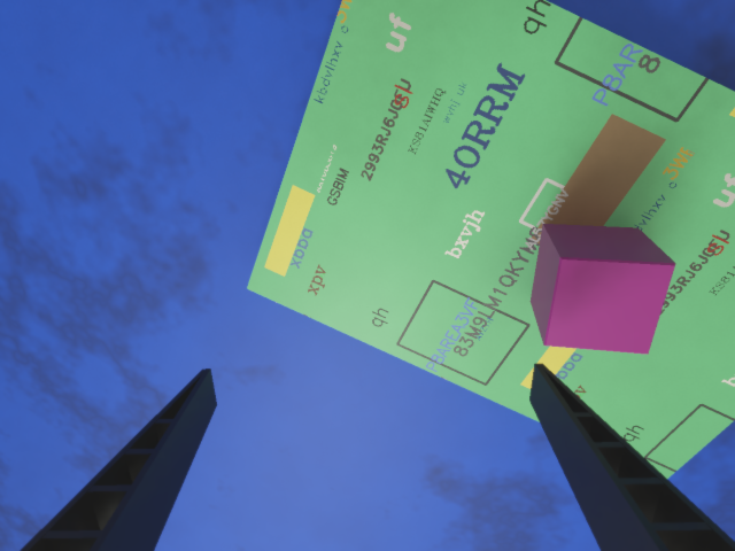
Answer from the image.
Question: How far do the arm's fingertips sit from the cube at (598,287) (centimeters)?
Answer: 7.9

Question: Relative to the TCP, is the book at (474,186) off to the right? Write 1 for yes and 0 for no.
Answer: 1

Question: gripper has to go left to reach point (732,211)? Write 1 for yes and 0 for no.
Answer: 0

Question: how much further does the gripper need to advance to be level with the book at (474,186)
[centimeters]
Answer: 5.6

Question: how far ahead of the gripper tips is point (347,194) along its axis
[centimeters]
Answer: 6.4

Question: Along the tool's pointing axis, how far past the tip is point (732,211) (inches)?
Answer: 1.6

